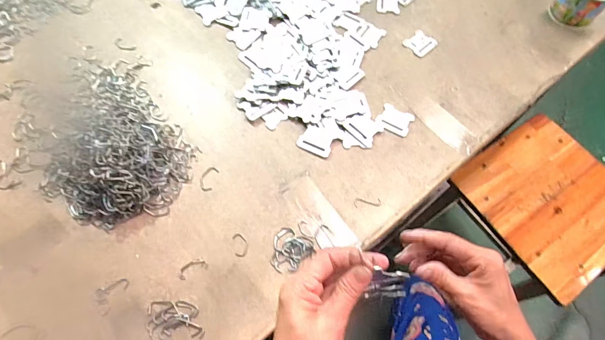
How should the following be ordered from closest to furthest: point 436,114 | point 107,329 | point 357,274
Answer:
point 357,274 → point 107,329 → point 436,114

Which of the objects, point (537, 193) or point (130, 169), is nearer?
point (130, 169)

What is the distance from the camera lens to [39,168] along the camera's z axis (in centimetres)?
50.5

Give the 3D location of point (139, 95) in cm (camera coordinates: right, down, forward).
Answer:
(-25.8, -12.1, 55.5)

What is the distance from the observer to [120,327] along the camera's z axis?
41.7cm

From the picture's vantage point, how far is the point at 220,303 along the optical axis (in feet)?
1.39

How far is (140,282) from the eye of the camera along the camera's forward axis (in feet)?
1.43

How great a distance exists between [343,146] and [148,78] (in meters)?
0.34

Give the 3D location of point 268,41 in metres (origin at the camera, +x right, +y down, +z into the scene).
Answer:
(-0.058, -0.227, 0.591)

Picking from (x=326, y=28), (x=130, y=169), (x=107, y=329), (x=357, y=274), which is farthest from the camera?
(x=326, y=28)

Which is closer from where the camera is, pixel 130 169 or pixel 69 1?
pixel 130 169

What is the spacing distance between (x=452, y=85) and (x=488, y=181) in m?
0.22

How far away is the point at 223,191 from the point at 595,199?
692 millimetres

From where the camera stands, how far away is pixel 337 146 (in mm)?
506

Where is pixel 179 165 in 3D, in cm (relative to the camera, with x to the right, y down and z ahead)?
(-17.3, -0.7, 49.6)

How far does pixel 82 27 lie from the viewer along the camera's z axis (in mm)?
625

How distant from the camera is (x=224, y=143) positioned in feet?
1.69

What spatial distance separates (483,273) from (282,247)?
0.796 ft

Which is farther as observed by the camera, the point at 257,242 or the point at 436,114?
the point at 436,114

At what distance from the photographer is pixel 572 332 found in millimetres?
1085

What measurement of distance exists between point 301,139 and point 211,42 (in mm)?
256

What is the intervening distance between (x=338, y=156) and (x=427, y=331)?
343 mm

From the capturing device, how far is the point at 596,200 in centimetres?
61.4
